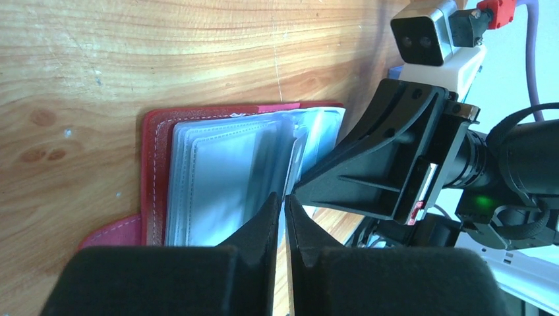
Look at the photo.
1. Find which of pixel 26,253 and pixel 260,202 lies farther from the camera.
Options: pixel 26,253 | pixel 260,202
pixel 260,202
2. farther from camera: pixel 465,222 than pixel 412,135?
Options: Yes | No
Yes
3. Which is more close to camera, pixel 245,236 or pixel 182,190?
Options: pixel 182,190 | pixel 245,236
pixel 245,236
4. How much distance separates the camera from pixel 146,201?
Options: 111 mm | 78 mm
111 mm
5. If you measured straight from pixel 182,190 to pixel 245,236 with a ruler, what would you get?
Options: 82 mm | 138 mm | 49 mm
49 mm
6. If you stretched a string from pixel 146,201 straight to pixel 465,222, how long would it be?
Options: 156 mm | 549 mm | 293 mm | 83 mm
293 mm
